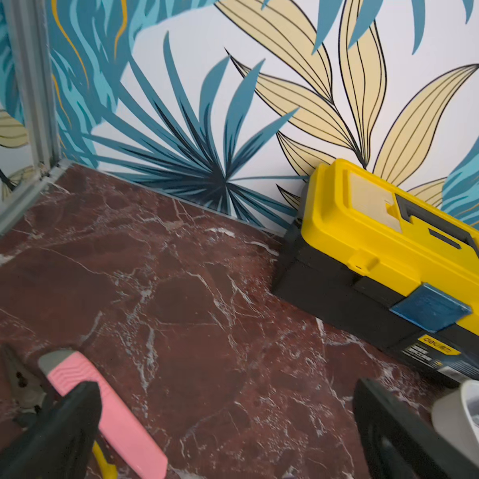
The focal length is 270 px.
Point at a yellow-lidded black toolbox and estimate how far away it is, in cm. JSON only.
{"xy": [385, 266], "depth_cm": 31.6}
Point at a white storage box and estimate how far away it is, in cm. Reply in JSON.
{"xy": [454, 410], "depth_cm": 34.8}
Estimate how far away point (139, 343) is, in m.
0.32
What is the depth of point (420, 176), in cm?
46.8
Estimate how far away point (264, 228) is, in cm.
56.0
